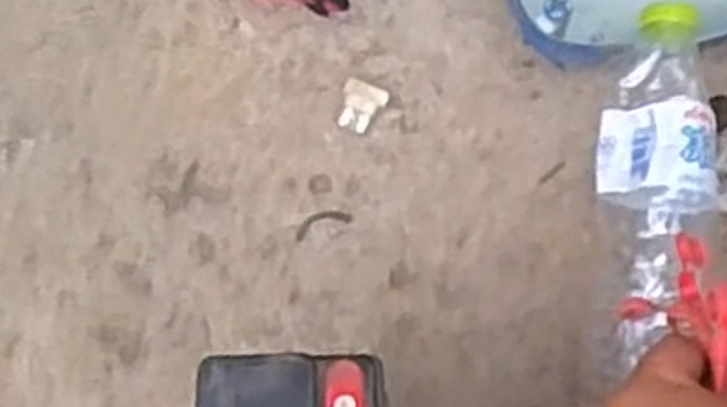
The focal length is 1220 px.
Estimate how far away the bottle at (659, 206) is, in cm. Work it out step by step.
Edges: (649, 4), (661, 337)
True span ≈ 18.0 cm
Apparent span = √((661 - 649)² + (337 - 4)²) = 333 px
Depth = focal length · true span / apparent span = 1220 · 18.0 / 333 = 65.9 cm
